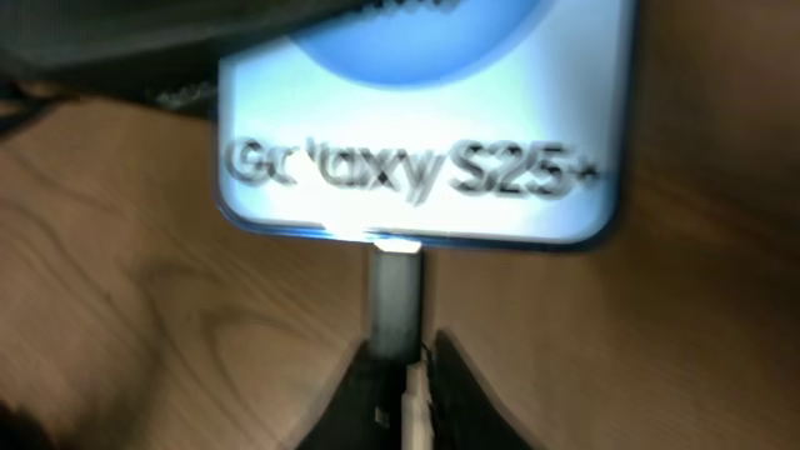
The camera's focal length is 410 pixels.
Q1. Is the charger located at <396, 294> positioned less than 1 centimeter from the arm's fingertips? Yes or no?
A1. no

